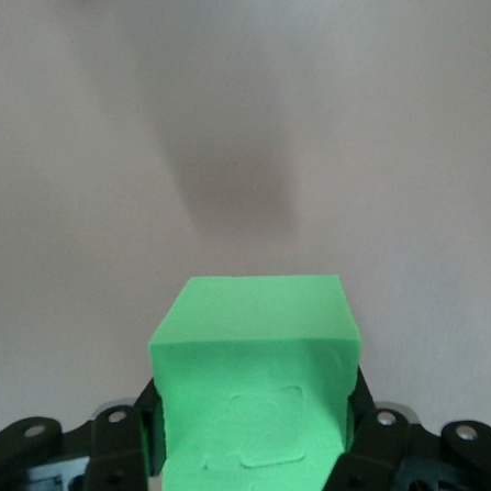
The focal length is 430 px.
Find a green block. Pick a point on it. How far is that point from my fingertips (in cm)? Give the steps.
Where the fingertips would meet: at (261, 393), depth ≈ 16.4 cm
Green block: at (256, 354), depth ≈ 12.3 cm
Forward = object depth - fingertip depth = 12.3 - 16.4 = -4.1 cm
Right of the fingertips ≈ 0.1 cm
Down from the fingertips ≈ -2.7 cm
Distance = √(forward² + right² + down²) = √((-4.1)² + 0.1² + (-2.7)²) = 4.9 cm
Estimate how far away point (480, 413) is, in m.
0.302
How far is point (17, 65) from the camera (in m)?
0.261
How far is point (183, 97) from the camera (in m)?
0.259
